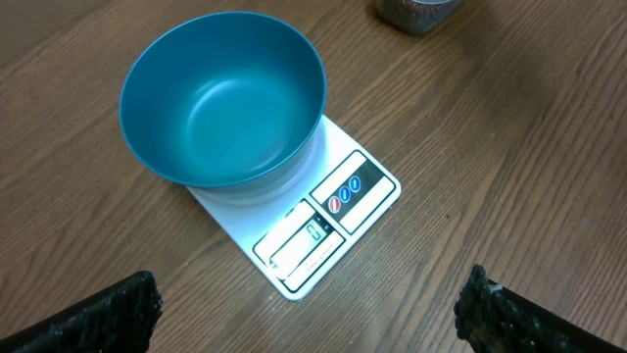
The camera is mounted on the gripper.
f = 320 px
What would it take, sideways and vertically, for the arm to point at the bright blue bowl @ <222, 99>? Use centimeters. Digits only. Positive means right and up.
Answer: (-9.3, 0.1)
camera to the white scale @ <297, 219> distance pls
Use centimeters. Digits only.
Answer: 29.6
if the hand moves 30cm straight ahead, does it still fall short of the bright blue bowl @ <222, 99>
(yes/no)
Answer: no
If I wanted my jaws lined up with the white scale @ <297, 219>, how far would I slide sideways? Use centimeters. Digits only. Use signs: + is right.
Answer: -1.6
